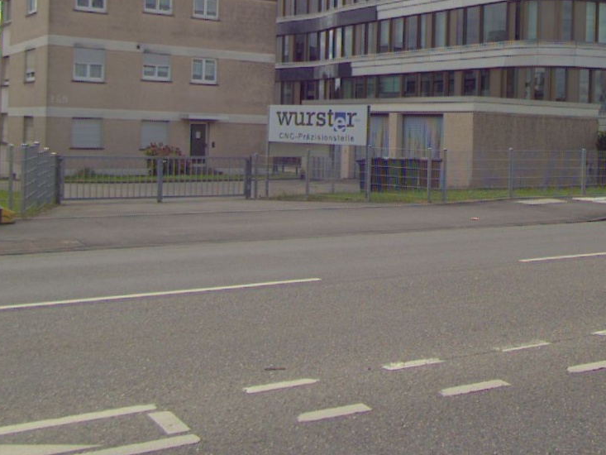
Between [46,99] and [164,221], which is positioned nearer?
[164,221]

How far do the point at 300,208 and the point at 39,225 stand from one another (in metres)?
4.82

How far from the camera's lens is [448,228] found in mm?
12992

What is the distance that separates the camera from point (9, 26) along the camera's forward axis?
3863cm

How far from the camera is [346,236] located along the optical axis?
39.1 ft

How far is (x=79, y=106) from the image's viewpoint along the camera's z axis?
35.1 m

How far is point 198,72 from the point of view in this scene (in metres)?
37.9

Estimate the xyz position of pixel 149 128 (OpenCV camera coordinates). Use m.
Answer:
(-6.99, -4.35, 36.98)

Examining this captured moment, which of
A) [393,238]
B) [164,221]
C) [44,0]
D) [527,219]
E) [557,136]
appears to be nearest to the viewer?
[393,238]

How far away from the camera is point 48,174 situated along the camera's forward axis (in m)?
18.4

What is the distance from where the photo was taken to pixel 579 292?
7.79m

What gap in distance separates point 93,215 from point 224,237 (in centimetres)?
274

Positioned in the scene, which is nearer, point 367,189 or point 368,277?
point 368,277

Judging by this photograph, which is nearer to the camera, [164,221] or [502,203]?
[164,221]

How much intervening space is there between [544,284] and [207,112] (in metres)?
30.3

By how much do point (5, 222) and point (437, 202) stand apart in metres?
8.44

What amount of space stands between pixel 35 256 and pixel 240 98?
2990cm

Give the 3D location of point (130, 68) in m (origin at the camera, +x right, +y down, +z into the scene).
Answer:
(-7.70, -6.81, 36.01)

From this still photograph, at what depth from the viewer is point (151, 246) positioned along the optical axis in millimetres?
10850

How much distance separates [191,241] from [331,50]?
4776 cm

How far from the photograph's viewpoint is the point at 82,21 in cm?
3463

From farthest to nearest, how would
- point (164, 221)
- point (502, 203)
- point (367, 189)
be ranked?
point (367, 189) → point (502, 203) → point (164, 221)

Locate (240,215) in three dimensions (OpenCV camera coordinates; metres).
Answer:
(-1.04, -0.20, 13.77)
